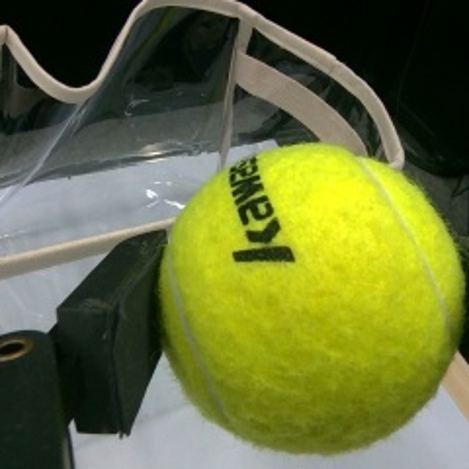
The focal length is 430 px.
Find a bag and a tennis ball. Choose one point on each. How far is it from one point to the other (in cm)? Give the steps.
Bag: at (202, 57), depth ≈ 33.0 cm
Tennis ball: at (313, 282), depth ≈ 6.9 cm
Offset across the image ≈ 15.7 cm
Depth offset = 33.0 − 6.9 = 26.1 cm
Total distance = √(offset across the image² + depth offset²) = √(15.7² + 26.1²) = 30.5 cm
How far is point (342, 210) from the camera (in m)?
0.074
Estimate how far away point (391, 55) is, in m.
1.356
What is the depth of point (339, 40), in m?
1.340
